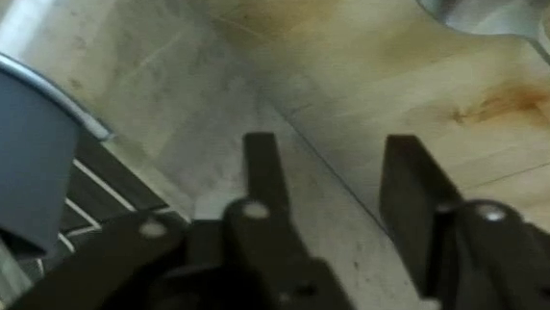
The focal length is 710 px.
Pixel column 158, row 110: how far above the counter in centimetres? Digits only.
10.1
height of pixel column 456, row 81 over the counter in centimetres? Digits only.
0.0
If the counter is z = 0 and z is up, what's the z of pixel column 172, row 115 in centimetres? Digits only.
9.8
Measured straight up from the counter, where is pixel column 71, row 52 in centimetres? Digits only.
10.6
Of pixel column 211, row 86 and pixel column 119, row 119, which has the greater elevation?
pixel column 119, row 119
